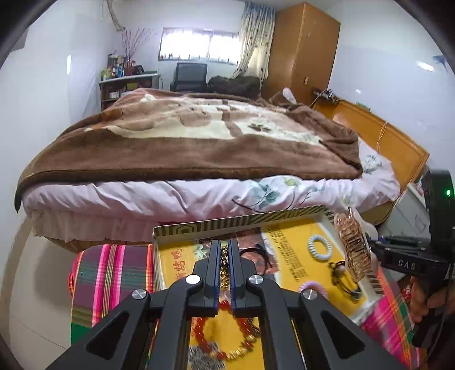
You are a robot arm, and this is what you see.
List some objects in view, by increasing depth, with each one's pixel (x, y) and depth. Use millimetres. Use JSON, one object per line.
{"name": "black hair tie", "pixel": [355, 294], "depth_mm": 194}
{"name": "pink hair tie", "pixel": [315, 285], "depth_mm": 211}
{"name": "black hair tie", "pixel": [258, 249], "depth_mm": 257}
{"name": "brown blanket", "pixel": [147, 134], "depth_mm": 577}
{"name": "bed", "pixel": [291, 158], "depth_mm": 686}
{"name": "black office chair", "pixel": [188, 76], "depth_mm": 1878}

